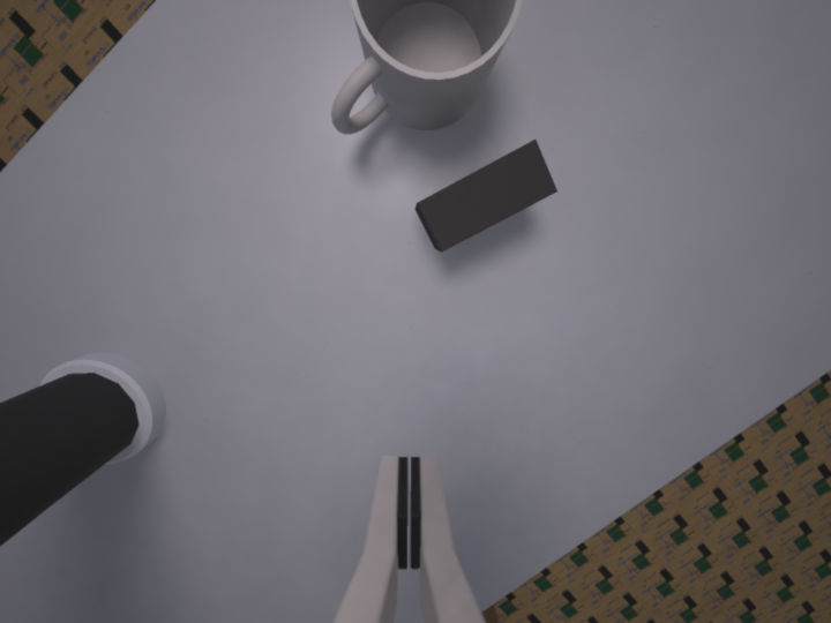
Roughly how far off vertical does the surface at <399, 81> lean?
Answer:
Roughly 0 degrees
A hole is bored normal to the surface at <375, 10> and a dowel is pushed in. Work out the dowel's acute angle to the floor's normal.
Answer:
Roughly 90 degrees
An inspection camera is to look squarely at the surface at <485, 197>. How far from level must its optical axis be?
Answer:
Roughly 90 degrees
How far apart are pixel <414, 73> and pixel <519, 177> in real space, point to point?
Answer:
Roughly 0.081 metres
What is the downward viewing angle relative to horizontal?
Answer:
Roughly 78 degrees
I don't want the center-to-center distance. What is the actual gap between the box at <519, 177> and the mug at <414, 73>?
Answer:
Roughly 0.041 metres
